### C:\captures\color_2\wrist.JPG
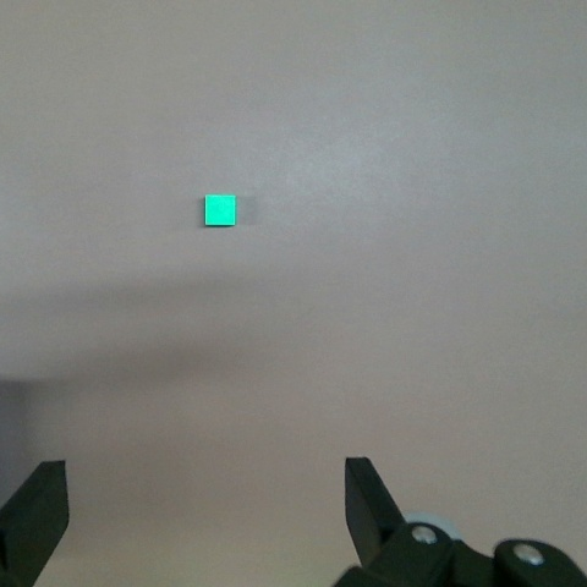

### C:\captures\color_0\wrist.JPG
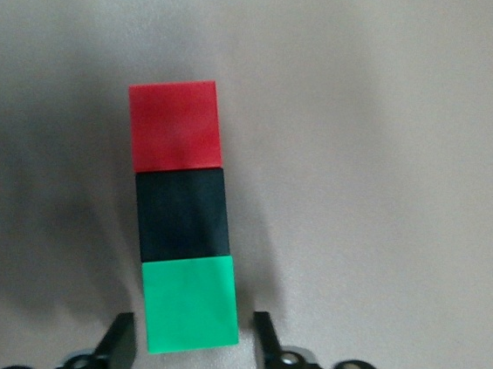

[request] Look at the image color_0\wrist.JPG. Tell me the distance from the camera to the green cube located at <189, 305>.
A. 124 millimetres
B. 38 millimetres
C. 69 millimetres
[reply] A. 124 millimetres
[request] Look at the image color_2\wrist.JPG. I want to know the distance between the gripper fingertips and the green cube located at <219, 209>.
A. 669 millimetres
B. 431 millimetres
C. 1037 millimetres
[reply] B. 431 millimetres
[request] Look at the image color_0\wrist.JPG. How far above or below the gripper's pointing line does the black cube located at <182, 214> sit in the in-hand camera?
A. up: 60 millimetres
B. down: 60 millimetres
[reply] A. up: 60 millimetres
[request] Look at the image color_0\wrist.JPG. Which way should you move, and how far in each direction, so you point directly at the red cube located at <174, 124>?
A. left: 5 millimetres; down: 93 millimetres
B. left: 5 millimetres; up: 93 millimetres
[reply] B. left: 5 millimetres; up: 93 millimetres
